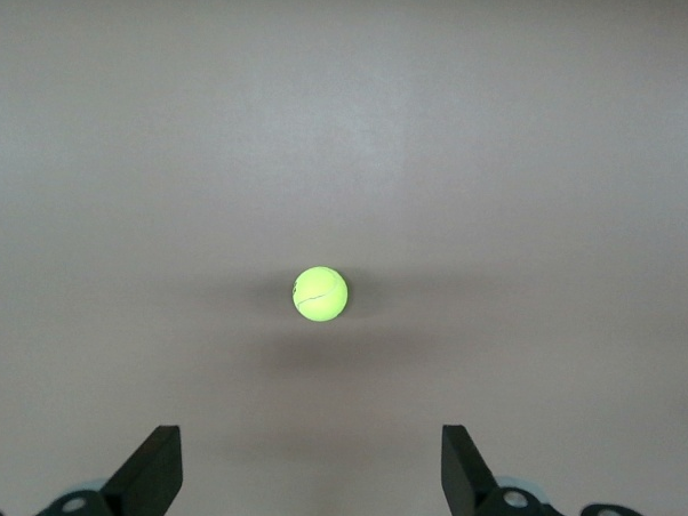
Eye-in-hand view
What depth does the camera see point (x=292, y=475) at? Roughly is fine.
59 cm

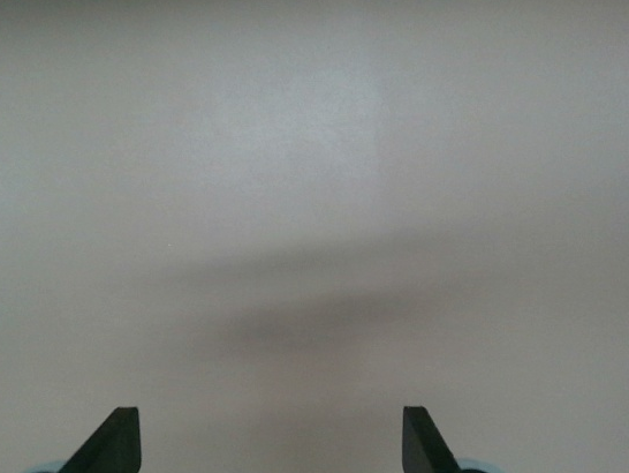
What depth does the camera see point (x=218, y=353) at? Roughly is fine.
56 cm

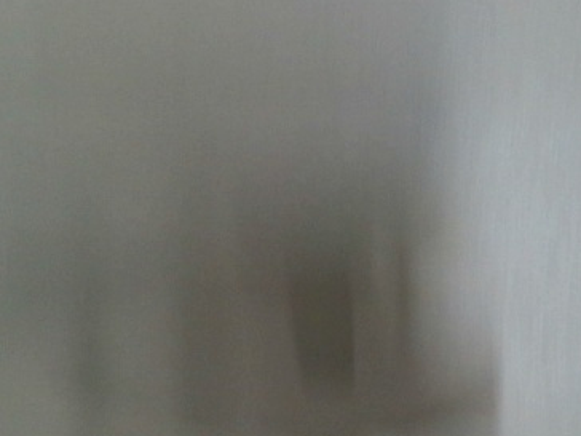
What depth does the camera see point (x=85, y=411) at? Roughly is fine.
18 cm

